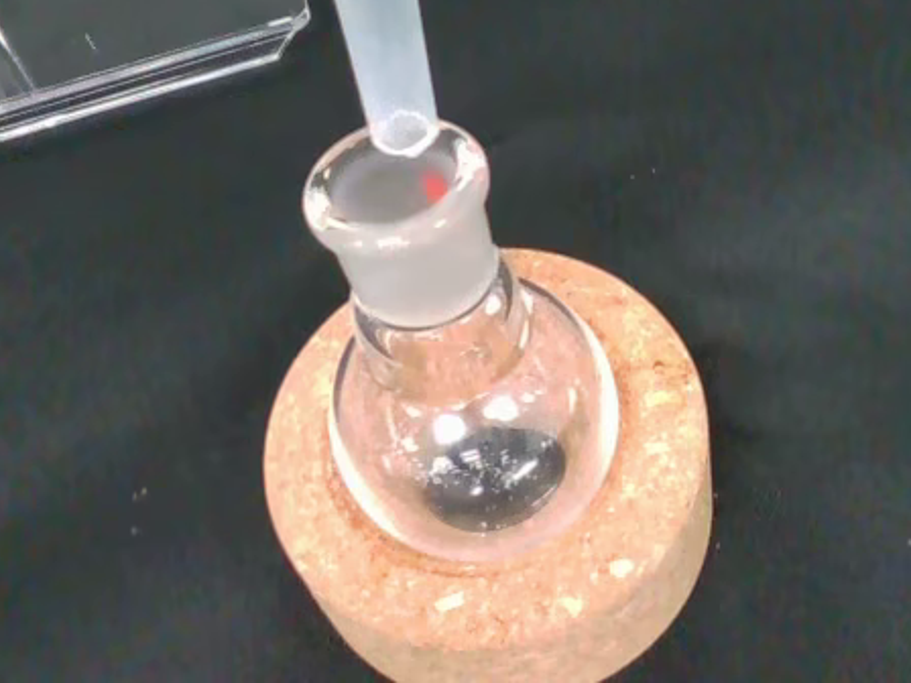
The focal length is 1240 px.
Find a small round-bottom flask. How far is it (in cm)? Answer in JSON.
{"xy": [474, 397], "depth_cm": 19.3}
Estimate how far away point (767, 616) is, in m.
0.215
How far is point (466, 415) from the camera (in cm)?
19.5
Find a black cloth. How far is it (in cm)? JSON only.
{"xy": [796, 114], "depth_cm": 28.8}
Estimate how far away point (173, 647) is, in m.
0.232
